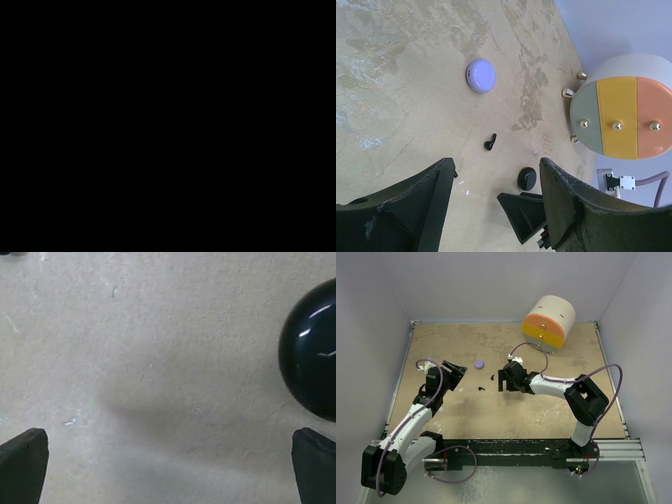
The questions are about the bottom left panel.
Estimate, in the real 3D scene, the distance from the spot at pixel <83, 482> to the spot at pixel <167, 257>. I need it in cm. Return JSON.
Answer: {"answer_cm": 10.3}
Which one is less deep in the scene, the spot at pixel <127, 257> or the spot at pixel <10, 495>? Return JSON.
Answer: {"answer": "spot at pixel <10, 495>"}
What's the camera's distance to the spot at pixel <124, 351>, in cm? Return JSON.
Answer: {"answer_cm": 16.7}
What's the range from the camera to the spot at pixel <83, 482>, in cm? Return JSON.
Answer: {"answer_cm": 18.5}
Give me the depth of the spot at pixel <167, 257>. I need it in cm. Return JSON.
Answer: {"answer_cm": 15.5}
